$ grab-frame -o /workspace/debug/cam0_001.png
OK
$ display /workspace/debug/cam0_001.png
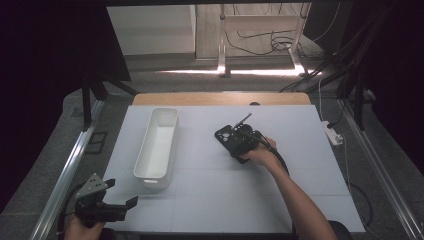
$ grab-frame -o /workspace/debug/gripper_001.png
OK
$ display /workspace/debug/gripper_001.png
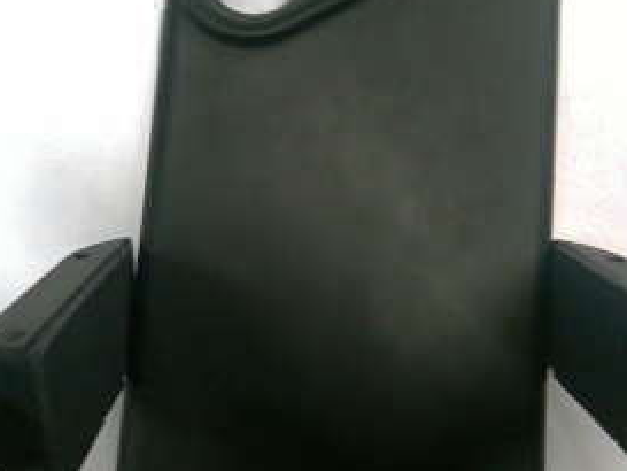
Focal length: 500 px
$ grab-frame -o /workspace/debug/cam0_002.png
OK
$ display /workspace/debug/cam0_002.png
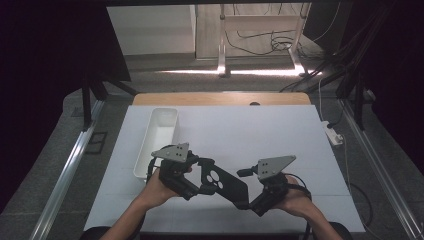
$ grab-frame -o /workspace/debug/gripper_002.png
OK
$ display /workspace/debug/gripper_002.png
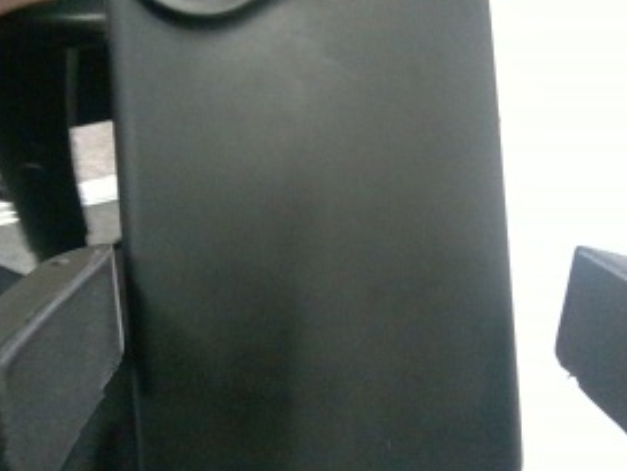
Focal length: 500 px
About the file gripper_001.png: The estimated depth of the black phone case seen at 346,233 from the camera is 0.086 metres.
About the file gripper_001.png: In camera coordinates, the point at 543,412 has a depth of 0.086 metres.
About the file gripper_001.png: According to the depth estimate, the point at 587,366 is 0.079 metres from the camera.
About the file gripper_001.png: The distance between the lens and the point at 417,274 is 0.086 metres.
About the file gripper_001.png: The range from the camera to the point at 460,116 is 0.088 metres.
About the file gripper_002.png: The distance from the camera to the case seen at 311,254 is 0.085 metres.
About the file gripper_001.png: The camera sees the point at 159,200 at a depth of 0.086 metres.
